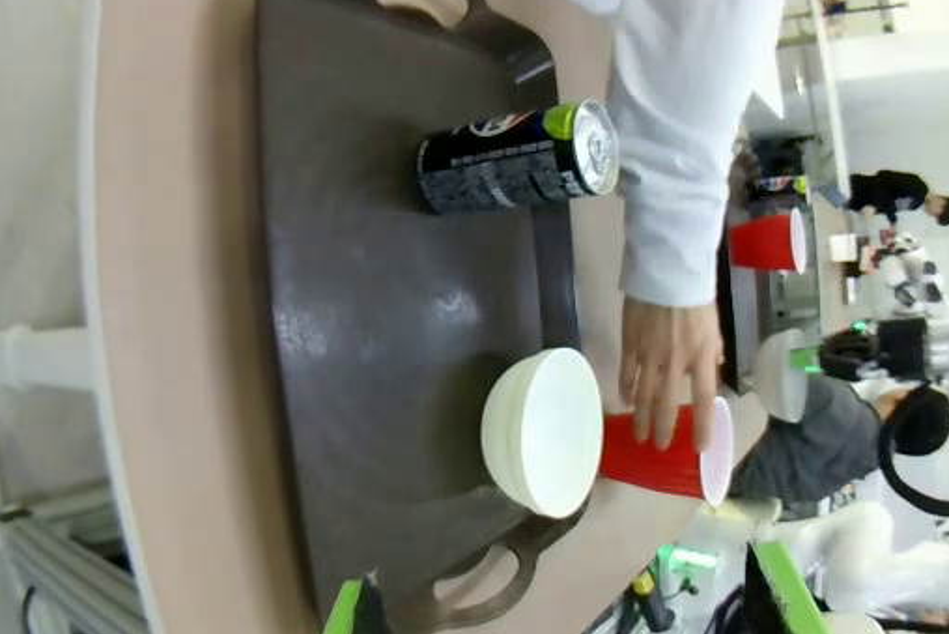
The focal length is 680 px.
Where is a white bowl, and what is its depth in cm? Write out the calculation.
Position in the image: (542, 416)
Endpoints: (541, 354), (541, 513)
Apparent span = 513 - 354 = 159 px
True span ≈ 10.0 cm
Distance from the camera = focal length × true span / apparent span = 680 × 10.0 / 159 = 42.8 cm
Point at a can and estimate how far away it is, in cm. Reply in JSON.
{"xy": [518, 159], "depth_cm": 36.2}
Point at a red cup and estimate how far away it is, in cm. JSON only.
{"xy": [688, 472], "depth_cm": 49.4}
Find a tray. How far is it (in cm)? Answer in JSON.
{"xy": [406, 305], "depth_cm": 41.2}
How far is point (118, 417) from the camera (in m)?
0.25
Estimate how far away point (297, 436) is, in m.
0.34
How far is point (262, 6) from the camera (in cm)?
29.1
